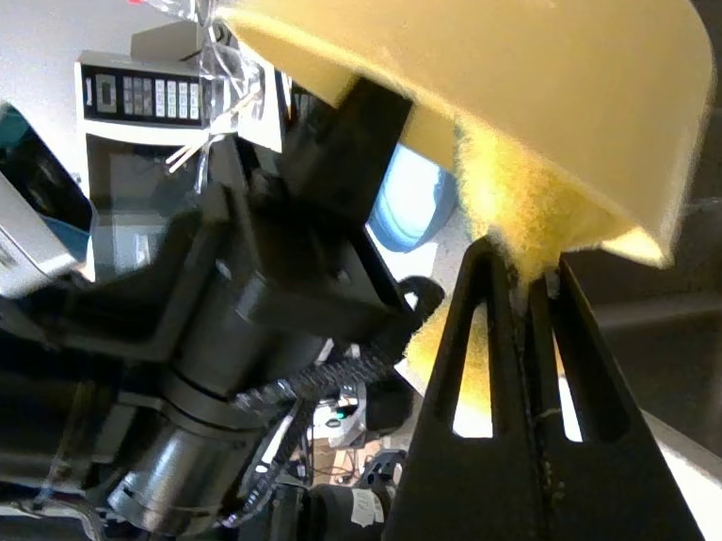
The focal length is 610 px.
(1) How far would I have to move to get from the spot at (200,135) to the spot at (217,105) in a straight line (centimeters)?
Solution: 9.6
(2) Quick one: the spot at (717,285) nearer the lens than the spot at (217,105)?
Solution: yes
(3) How far is the spot at (713,196) from me, looking through this camera (centimeters)?
Solution: 43.9
(4) How far does the camera sit from the spot at (132,168) (centimeters)?
Solution: 121.4
